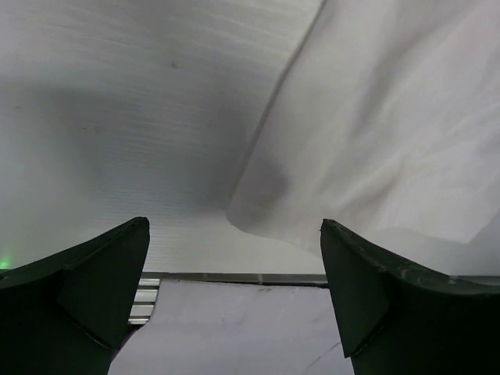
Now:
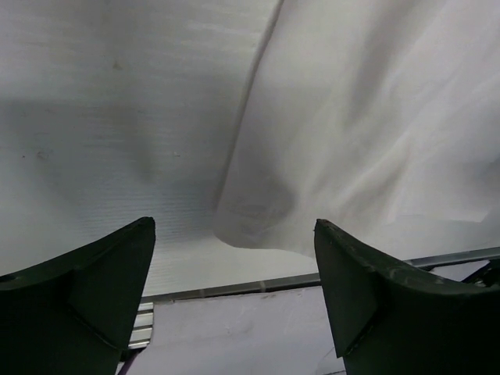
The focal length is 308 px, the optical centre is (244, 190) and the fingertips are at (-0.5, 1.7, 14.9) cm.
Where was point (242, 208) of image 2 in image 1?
[254, 197]
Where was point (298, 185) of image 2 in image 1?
[305, 184]
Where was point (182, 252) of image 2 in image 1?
[195, 233]
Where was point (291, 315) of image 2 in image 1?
[282, 313]
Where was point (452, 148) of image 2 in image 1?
[443, 169]
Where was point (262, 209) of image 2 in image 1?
[271, 201]
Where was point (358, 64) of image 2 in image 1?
[366, 87]
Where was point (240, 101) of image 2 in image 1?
[265, 108]
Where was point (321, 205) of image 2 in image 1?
[323, 205]
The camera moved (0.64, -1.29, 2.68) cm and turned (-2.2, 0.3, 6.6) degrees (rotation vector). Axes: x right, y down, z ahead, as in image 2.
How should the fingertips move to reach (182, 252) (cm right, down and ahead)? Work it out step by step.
Match in image 1: (195, 233)
Lens distortion: small
Corrected for the turn = (195, 233) rotated by (2.2, -0.3, -6.6) degrees = (198, 226)
Shift in y = 226 - 252 = -26 px
Pixels from centre = 226 - 190 = 36 px
Depth = (focal length * move down - pixels from centre * move ahead) / shift = (308 * (-1.29) - 36 * 2.68) / (-26) = (-397.32 - 96.48) / (-26) = -493.8 / (-26) = 19.0 cm
Right of the camera = (x - centre x) * depth / focal length = (182 - 244) * 19.0 / 308 = -3.8 cm
Down from the camera = (y - centre y) * depth / focal length = (252 - 190) * 19.0 / 308 = 3.8 cm
Offset = (right, down, depth) - fingertips = (-3.8, 3.8, 19.0) - (-0.5, 1.7, 14.9) = (-3.3, 2.1, 4.1) cm
Between the fingers? no
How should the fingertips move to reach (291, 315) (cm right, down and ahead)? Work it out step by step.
Match in image 1: (282, 313)
Lens distortion: small
Corrected for the turn = (282, 313) rotated by (2.2, -0.3, -6.6) degrees = (293, 294)
Shift in y = 294 - 315 = -21 px
Pixels from centre = 294 - 190 = 104 px
Depth = (focal length * move down - pixels from centre * move ahead) / shift = (308 * (-1.29) - 104 * 2.68) / (-21) = (-397.32 - 278.72) / (-21) = -676.04 / (-21) = 32.2 cm
Right of the camera = (x - centre x) * depth / focal length = (291 - 244) * 32.2 / 308 = 4.9 cm
Down from the camera = (y - centre y) * depth / focal length = (315 - 190) * 32.2 / 308 = 13.1 cm
Offset = (right, down, depth) - fingertips = (4.9, 13.1, 32.2) - (-0.5, 1.7, 14.9) = (5.4, 11.4, 17.3) cm
Between the fingers? no
